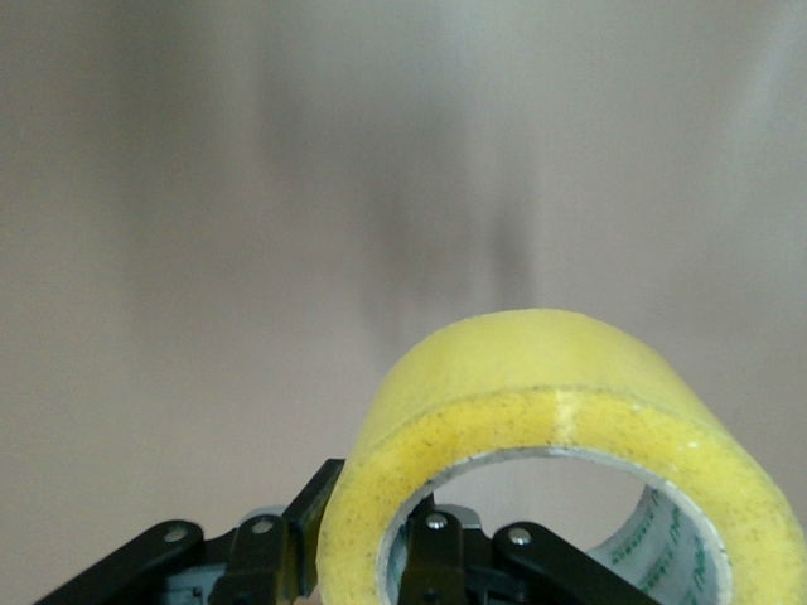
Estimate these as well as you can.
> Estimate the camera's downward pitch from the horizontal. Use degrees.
86°
